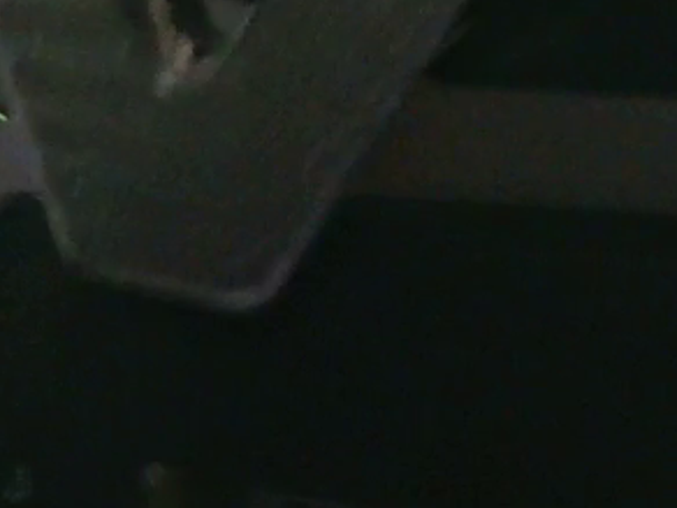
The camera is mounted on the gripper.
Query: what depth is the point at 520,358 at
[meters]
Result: 0.07 meters
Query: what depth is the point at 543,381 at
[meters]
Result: 0.07 meters
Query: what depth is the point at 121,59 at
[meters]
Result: 0.06 meters
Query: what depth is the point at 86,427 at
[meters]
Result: 0.07 meters
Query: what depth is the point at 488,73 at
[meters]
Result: 0.06 meters
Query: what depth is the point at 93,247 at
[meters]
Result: 0.06 meters
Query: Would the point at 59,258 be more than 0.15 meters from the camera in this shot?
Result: no
